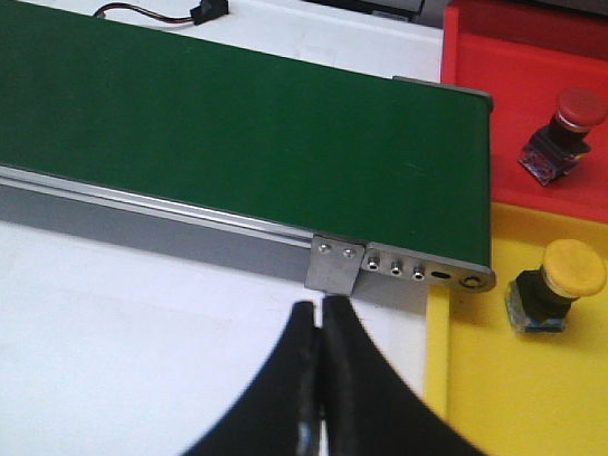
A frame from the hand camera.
What's the horizontal offset of the yellow tray at (579,399) from the tool tip in this view? A rough figure will do. Tell me briefly. -> About 6 inches to the right, I think.
How far is the yellow button at (573,268) from where the picture was taken? A rough figure will do. Tell me briefly. -> 13 inches or so.
gripper has to go right for the yellow button at (573,268)? -> Yes
